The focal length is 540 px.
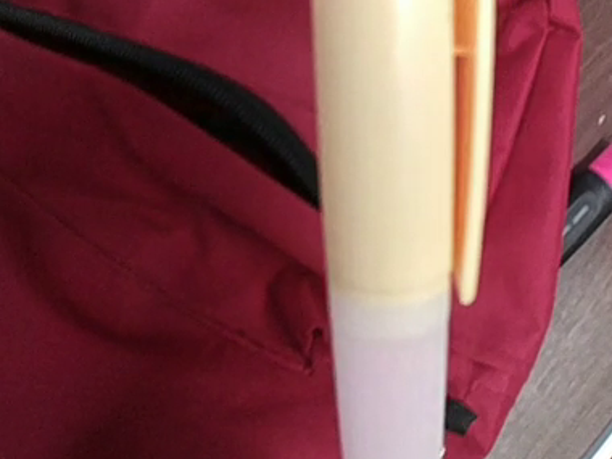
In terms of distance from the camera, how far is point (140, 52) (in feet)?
0.46

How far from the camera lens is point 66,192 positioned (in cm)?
17.3

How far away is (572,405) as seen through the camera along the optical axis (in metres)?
0.25

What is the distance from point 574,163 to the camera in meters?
0.27

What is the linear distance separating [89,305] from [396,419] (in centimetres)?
13.7

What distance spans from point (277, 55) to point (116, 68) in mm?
60

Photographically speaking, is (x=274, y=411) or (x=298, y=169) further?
(x=274, y=411)

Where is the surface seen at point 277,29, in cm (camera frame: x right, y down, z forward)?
(-1.1, -6.9, 18.0)

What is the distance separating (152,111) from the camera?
0.469 feet

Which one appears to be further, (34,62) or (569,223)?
(569,223)

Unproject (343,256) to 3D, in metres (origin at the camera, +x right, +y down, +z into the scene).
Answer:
(0.004, 0.003, 0.055)

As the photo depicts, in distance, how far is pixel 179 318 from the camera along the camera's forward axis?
0.17 metres

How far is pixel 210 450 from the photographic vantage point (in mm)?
167

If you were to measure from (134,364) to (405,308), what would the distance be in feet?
0.45

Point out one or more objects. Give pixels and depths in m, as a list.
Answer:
- yellow cap (390,155): 0.050 m

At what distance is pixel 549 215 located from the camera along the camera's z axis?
21.1 centimetres

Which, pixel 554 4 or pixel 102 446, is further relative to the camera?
pixel 554 4

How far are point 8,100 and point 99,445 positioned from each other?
113mm
